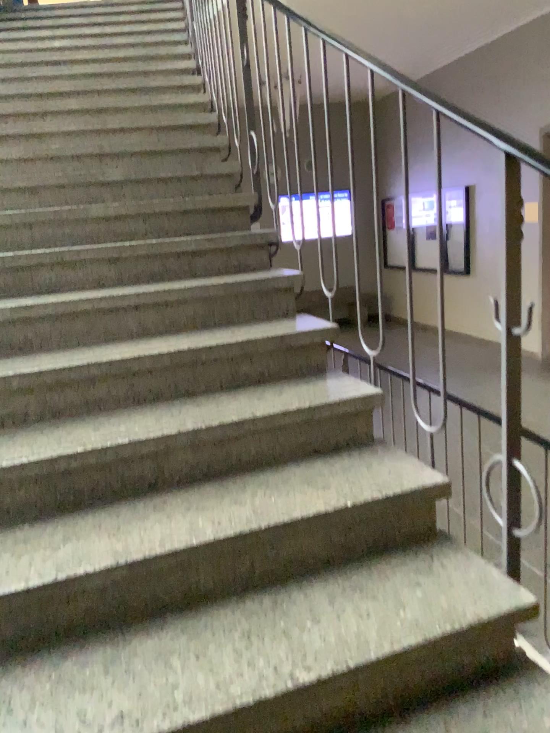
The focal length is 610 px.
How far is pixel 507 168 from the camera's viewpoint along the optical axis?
1.21 m

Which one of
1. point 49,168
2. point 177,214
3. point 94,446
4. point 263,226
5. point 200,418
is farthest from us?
point 49,168

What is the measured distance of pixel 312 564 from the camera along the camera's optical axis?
1440mm

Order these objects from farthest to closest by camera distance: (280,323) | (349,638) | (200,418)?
(280,323)
(200,418)
(349,638)

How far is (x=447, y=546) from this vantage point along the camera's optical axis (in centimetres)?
155

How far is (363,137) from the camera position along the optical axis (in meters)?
1.70

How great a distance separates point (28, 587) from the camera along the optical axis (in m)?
1.22

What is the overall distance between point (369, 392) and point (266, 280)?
633 mm

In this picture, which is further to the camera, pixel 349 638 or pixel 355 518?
pixel 355 518

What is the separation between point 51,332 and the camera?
2.02 metres

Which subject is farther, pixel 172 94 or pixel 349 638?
pixel 172 94

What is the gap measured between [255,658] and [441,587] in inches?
17.9

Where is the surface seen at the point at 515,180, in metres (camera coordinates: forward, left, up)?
(1.22, -0.49, 0.36)

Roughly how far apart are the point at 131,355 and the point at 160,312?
27 centimetres

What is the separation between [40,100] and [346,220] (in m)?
2.65

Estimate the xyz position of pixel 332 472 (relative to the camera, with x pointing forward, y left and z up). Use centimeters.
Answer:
(166, -16, -31)

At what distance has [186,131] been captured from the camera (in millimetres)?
3395

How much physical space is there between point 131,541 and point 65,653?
252mm

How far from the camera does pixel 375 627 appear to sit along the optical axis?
1250mm

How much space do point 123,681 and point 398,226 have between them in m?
1.23

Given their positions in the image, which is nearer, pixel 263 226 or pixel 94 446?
pixel 94 446

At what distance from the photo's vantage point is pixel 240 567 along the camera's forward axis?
4.51ft

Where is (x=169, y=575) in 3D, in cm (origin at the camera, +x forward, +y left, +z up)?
(131, 23, -47)
